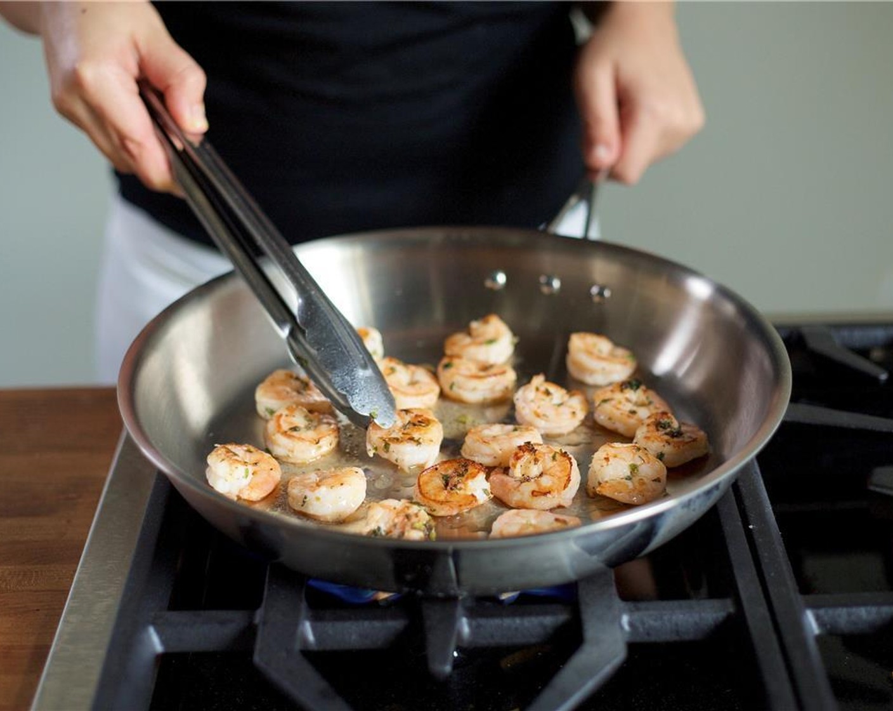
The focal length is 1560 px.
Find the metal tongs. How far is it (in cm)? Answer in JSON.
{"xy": [241, 243], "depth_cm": 77.6}
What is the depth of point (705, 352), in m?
0.811
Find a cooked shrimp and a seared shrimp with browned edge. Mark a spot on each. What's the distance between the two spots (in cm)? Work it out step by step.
Cooked shrimp: pixel (529, 523), depth ≈ 67.6 cm
Seared shrimp with browned edge: pixel (536, 478), depth ≈ 71.3 cm
Gap in the image plane ≈ 1.8 cm
Depth gap = 71.3 - 67.6 = 3.7 cm
Straight-line distance = sqrt(gap in the image plane^2 + depth gap^2) = sqrt(1.8^2 + 3.7^2) = 4.1 cm
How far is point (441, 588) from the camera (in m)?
0.634
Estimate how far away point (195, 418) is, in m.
0.790
